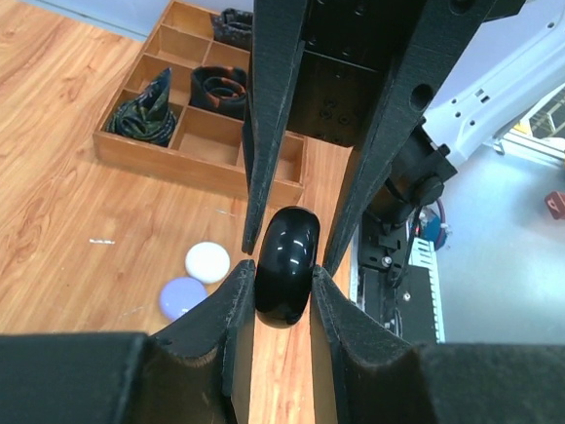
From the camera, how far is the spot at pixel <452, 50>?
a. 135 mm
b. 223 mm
a.
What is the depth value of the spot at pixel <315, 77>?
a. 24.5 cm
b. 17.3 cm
b.
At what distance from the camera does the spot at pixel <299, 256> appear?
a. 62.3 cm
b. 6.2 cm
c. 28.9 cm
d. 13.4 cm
d.
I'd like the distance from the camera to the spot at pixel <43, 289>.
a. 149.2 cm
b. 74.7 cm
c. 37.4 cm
c.
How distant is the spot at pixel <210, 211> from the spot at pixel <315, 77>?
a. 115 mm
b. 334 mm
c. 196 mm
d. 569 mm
b.
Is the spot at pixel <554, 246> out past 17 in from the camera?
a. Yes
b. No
a.
